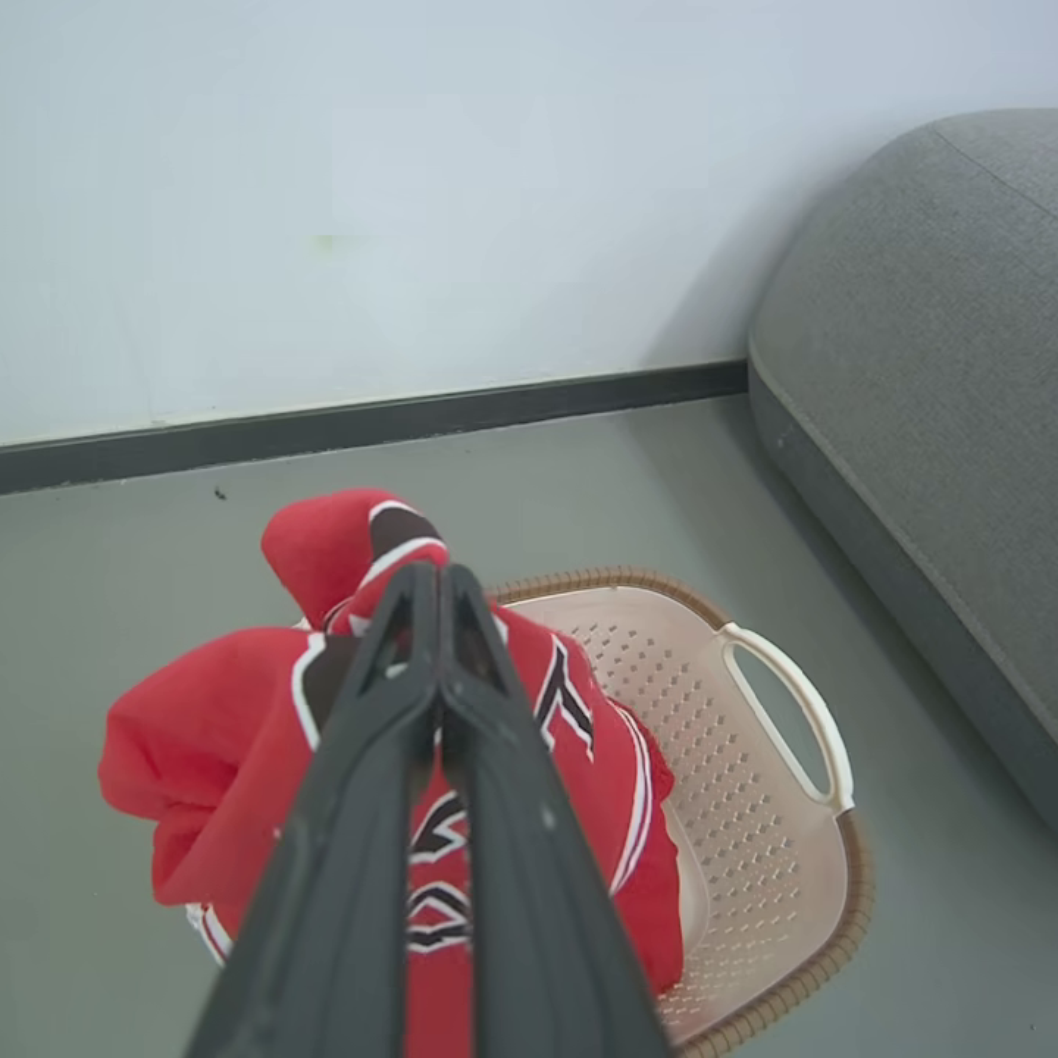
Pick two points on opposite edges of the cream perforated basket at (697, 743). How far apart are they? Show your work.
Actual size ≈ 22.7 cm
Edges: (627, 569), (800, 1000)
Apparent size = √((800 - 627)² + (1000 - 569)²) = 464 px
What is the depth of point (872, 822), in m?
0.50
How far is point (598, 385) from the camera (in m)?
0.68
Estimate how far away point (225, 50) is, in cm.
38.0
